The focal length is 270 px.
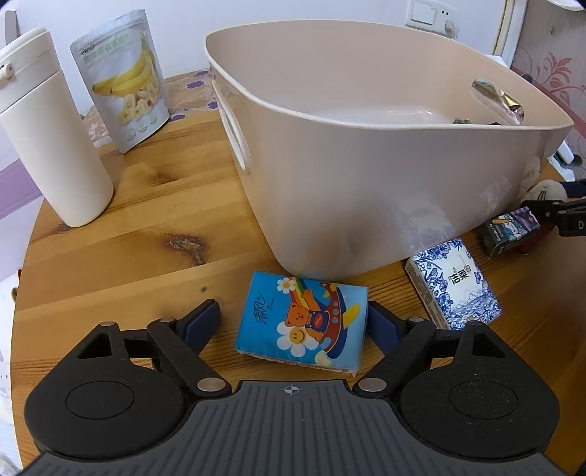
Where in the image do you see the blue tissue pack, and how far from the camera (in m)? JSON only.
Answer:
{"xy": [302, 322], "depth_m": 0.130}

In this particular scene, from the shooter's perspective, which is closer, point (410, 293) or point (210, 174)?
point (410, 293)

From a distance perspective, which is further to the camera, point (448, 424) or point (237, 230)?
point (237, 230)

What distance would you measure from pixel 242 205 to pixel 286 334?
0.111m

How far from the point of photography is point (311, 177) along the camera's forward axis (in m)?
0.086

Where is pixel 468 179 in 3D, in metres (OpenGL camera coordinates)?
(0.078, 0.027, -0.100)

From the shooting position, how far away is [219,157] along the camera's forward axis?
0.241 meters

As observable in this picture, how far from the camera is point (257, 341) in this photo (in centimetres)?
12.7

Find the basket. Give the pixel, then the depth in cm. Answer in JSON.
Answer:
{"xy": [366, 190], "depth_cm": 8.8}

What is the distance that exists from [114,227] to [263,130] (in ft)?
0.588

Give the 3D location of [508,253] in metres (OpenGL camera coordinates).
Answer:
(0.186, -0.012, -0.180)

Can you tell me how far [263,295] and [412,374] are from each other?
0.084 meters

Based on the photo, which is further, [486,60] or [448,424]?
[486,60]

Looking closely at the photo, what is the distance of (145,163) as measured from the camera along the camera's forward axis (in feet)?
0.791

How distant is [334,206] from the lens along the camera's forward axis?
96 millimetres

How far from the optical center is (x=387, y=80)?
256 millimetres

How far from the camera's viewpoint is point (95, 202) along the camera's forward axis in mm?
191

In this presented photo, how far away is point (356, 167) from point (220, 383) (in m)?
0.071

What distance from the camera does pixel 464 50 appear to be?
0.211 meters

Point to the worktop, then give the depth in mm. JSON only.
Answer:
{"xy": [128, 249], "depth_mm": 181}
